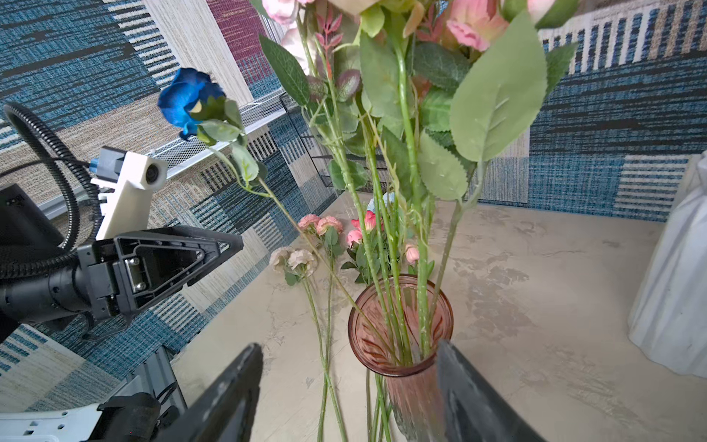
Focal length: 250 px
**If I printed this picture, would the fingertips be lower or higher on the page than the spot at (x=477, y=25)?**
lower

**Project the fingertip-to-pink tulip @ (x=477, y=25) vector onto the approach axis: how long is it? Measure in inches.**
4.7

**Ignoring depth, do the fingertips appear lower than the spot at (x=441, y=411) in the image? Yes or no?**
no

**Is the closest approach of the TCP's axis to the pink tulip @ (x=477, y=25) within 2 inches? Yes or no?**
no

